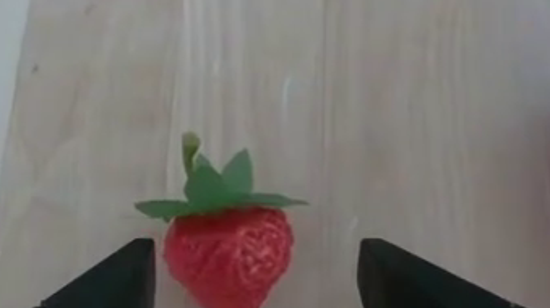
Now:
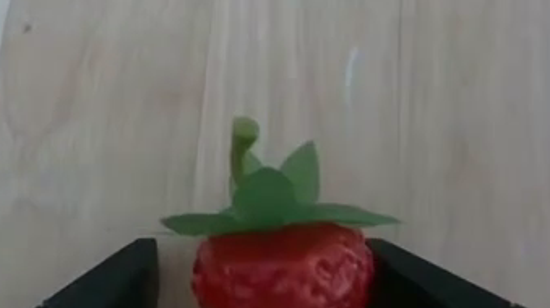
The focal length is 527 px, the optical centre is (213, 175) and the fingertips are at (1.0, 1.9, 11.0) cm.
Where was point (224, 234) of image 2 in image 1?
[184, 216]
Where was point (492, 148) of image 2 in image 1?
[395, 150]
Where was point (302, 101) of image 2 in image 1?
[247, 117]
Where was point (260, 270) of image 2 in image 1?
[207, 241]
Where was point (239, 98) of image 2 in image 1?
[199, 116]
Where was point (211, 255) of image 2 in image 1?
[174, 232]
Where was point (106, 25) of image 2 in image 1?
[96, 62]
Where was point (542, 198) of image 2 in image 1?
[434, 189]
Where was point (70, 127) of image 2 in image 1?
[71, 143]
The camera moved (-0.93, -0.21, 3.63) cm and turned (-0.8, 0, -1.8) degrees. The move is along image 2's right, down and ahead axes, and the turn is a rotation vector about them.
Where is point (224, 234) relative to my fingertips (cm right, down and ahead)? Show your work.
Same point in image 1: (184, 216)
Lens distortion: small
With the camera's turn undone = (184, 216) rotated by (0.8, 0, 1.8) degrees = (183, 208)
Parallax in x = 183 - 224 = -41 px
Pixels from centre = 183 - 213 = -30 px
Depth = (focal length × move right - pixels from centre × move ahead) / parallax = (527 × (-0.93) - (-30) × 3.63) / (-41) = (-490.11 - (-108.9)) / (-41) = -381.21 / (-41) = 9.3 cm
Right of the camera = (x - centre x) × depth / focal length = (224 - 213) × 9.3 / 527 = 0.2 cm
Down from the camera = (y - centre y) × depth / focal length = (234 - 175) × 9.3 / 527 = 1.0 cm
From the fingertips = (right, down, depth) - fingertips = (0.2, 1.0, 9.3) - (1.0, 1.9, 11.0) = (-0.8, -0.9, -1.7) cm
Between the fingers? maybe
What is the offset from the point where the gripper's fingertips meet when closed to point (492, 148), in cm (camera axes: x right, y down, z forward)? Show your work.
Same point in image 1: (395, 150)
Lens distortion: small
With the camera's turn undone = (395, 150) rotated by (0.8, 0, 1.8) degrees = (396, 148)
Parallax in x = 396 - 492 = -96 px
Pixels from centre = 396 - 213 = 183 px
Depth = (focal length × move right - pixels from centre × move ahead) / parallax = (527 × (-0.93) - 183 × 3.63) / (-96) = (-490.11 - 664.29) / (-96) = -1154.4 / (-96) = 12.0 cm
Right of the camera = (x - centre x) × depth / focal length = (492 - 213) × 12.0 / 527 = 6.4 cm
Down from the camera = (y - centre y) × depth / focal length = (148 - 175) × 12.0 / 527 = -0.6 cm
From the fingertips = (right, down, depth) - fingertips = (6.4, -0.6, 12.0) - (1.0, 1.9, 11.0) = (5.4, -2.5, 1.0) cm
Between the fingers? no
